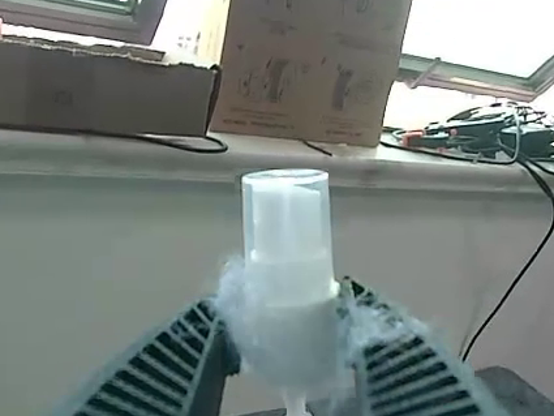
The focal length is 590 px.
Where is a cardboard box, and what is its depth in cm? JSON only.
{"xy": [9, 80], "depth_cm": 37.8}
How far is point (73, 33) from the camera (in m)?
0.76
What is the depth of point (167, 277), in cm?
49.2
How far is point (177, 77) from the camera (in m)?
0.42
